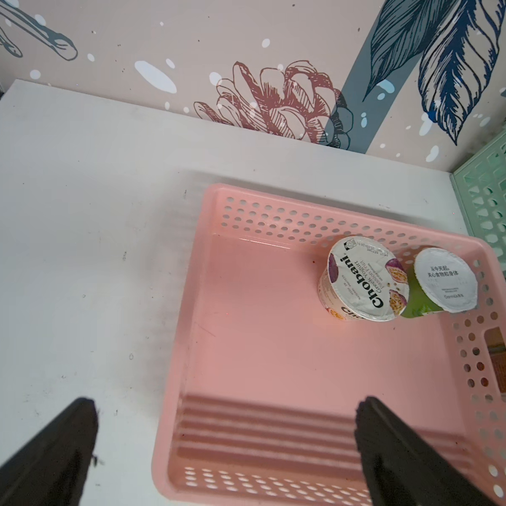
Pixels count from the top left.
Suppose a tracker confused the two and placed the green-sided cup near (x=445, y=281) at the wide Chobani cup near (x=365, y=285)'s location. In the image, is its error toward the left or right?

left

If a robot mixed up left and right and fetched what it thought was the right one of the wide Chobani cup near (x=365, y=285) and the green-sided cup near (x=445, y=281) in this image, which would it bring, the green-sided cup near (x=445, y=281) or the wide Chobani cup near (x=365, y=285)?

the wide Chobani cup

